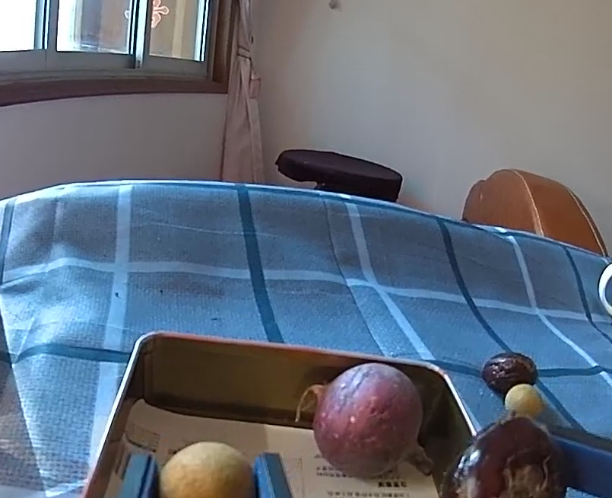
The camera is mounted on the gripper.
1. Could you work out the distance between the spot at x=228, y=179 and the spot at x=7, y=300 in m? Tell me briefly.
About 2.21m apart.
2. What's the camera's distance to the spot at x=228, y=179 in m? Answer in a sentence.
The depth is 2.45m.
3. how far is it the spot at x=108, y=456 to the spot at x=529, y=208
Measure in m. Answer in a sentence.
I'd say 1.52m.
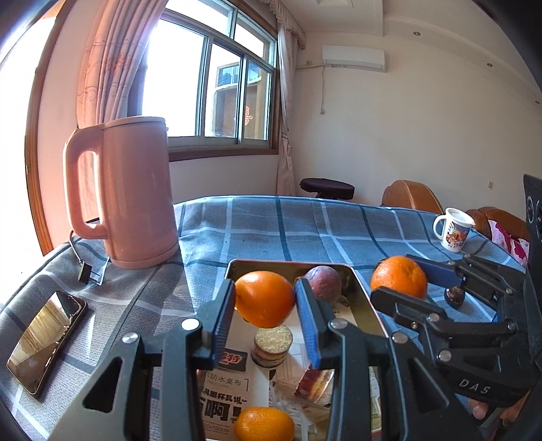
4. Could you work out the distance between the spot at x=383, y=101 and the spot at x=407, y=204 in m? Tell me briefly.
About 1.53m apart.
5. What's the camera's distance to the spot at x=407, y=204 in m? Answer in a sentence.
The depth is 1.24m.
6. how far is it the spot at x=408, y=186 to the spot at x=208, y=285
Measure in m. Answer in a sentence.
I'd say 1.58m.
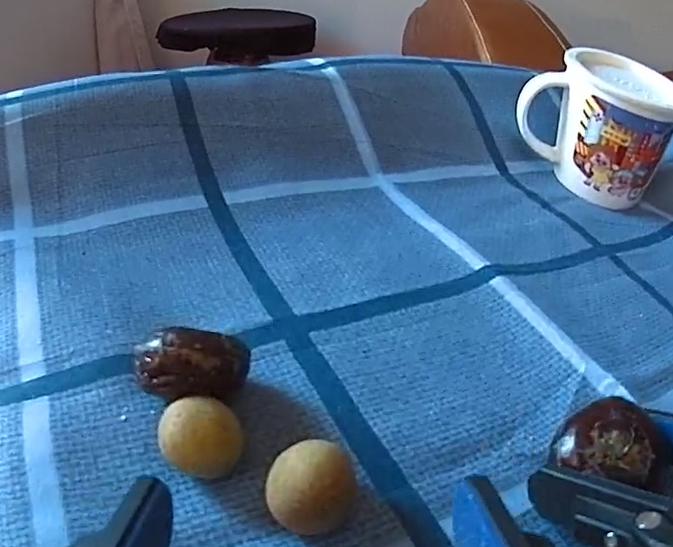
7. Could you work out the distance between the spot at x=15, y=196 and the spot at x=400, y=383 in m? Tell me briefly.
About 0.22m apart.
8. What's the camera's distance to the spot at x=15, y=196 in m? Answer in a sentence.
The depth is 0.25m.
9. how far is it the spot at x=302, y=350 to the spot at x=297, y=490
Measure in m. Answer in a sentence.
I'd say 0.08m.
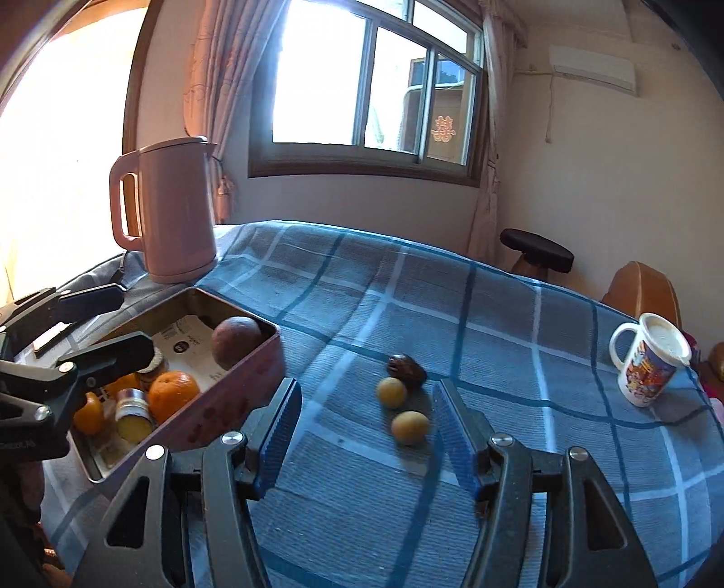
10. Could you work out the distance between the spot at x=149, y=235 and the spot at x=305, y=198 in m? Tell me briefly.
About 0.98m apart.
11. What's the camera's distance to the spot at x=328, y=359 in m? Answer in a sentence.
The depth is 0.26m.
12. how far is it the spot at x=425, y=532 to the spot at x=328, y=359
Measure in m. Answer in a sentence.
I'd say 0.18m.
